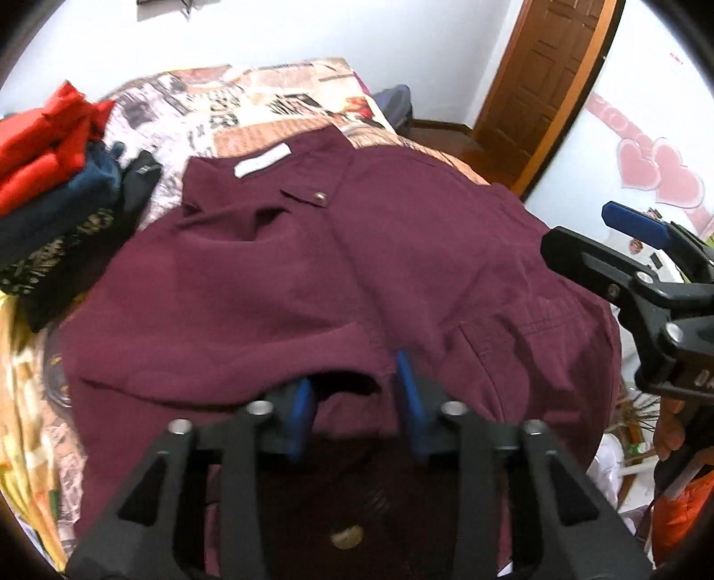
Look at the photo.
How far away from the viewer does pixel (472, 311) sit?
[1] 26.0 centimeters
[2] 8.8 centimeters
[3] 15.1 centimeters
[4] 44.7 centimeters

3

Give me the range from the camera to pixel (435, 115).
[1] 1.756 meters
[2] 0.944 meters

1

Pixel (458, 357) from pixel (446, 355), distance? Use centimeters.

0.7 centimeters

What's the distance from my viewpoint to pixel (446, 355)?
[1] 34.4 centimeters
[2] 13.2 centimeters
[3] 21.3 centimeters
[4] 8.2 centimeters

2

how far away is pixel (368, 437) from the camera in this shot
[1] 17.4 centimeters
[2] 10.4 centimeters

2

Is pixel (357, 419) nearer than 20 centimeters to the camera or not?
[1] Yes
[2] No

1

